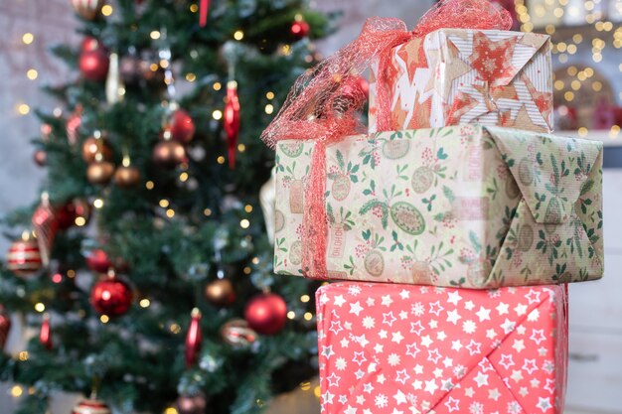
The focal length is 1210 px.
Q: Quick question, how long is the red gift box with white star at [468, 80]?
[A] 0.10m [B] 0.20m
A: B
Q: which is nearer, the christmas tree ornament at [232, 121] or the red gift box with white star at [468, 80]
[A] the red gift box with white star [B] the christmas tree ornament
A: A
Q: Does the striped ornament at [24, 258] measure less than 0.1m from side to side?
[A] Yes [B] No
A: A
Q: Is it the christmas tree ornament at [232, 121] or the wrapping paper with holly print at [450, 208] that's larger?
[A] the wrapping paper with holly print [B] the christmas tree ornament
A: A
